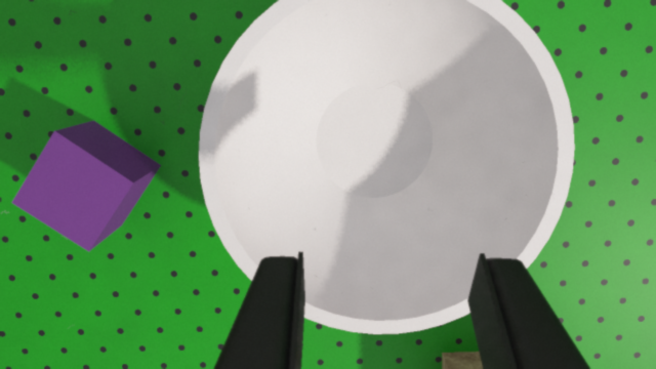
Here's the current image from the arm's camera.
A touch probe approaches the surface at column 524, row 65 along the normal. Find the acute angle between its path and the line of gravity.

78 degrees.

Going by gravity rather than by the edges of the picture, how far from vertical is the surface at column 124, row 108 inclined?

90 degrees.

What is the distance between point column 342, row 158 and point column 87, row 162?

77 millimetres.

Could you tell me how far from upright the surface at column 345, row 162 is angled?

90 degrees.

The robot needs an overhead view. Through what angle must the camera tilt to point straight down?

13 degrees.

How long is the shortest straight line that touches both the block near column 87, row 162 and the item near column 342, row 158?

27 millimetres.

